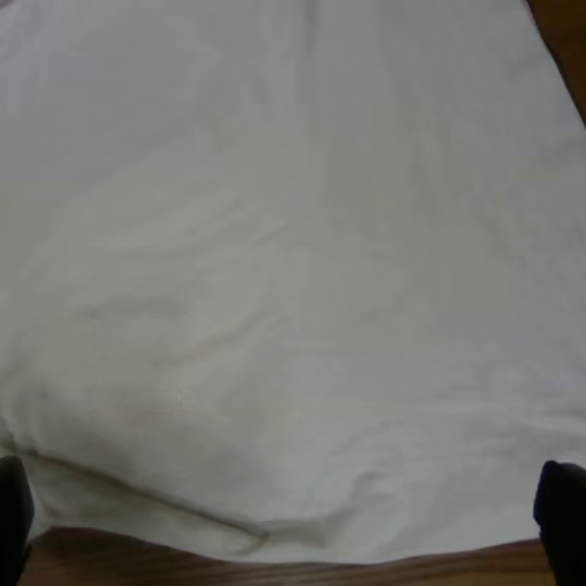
| the white fabric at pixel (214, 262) sideways distance from gripper (cm; use signs: + is right) | -5.3 |
| the white fabric depth (from camera) (cm) | 34.1 |
